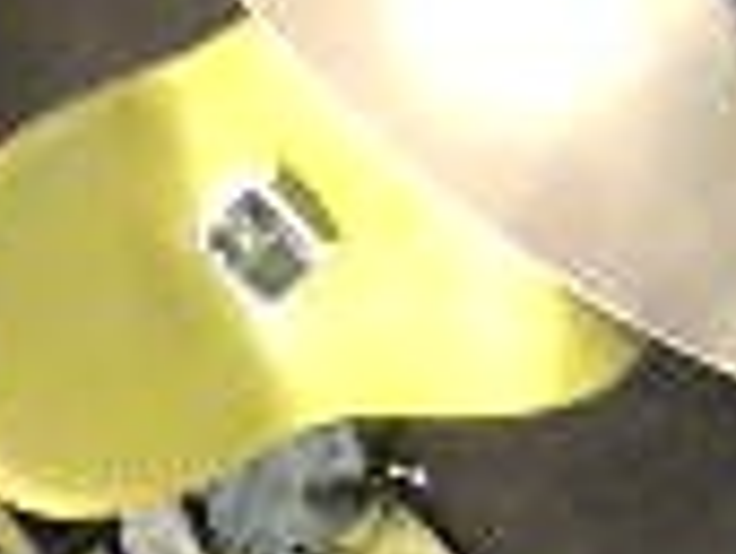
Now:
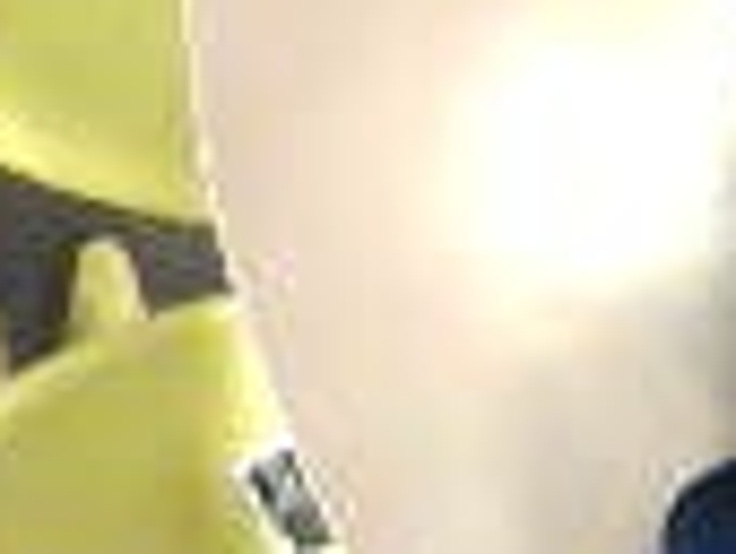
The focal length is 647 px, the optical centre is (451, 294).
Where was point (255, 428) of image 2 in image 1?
[208, 195]
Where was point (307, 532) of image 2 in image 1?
[278, 276]
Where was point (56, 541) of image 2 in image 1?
[39, 326]
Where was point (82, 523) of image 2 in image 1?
[61, 307]
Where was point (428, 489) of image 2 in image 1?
out of view
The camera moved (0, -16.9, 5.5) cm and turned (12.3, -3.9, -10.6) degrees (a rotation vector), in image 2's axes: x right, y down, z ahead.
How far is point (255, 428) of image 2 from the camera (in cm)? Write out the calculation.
In image 1: (208, 195)
Lens distortion: too large to triangulate
Depth by eye ≈ 75.7 cm
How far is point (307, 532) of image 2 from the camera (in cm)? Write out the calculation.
In image 1: (278, 276)
Lens distortion: too large to triangulate
Depth by eye ≈ 71.5 cm
